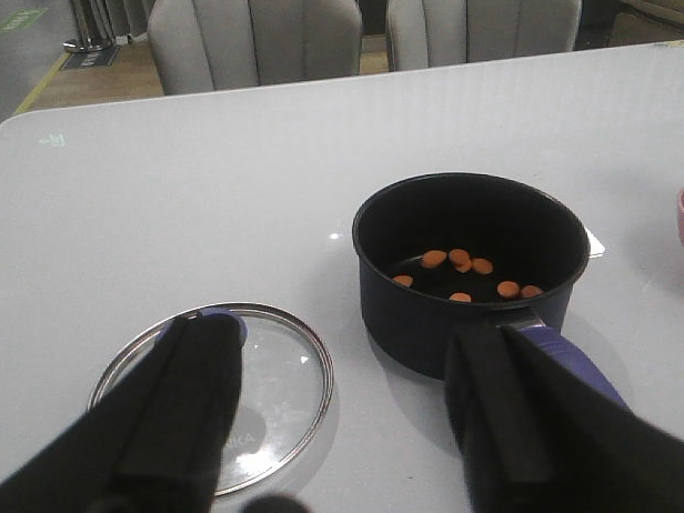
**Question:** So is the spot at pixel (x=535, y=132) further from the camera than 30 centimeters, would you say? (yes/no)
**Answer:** yes

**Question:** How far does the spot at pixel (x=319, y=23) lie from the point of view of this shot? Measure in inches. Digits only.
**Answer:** 47.5

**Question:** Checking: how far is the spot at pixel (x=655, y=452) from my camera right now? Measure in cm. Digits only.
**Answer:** 7.0

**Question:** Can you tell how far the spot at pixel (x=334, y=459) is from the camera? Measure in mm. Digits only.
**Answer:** 357

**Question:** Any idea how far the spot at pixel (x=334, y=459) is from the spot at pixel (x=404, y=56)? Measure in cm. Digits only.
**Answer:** 105.1

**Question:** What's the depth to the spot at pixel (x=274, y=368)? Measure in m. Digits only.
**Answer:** 0.415

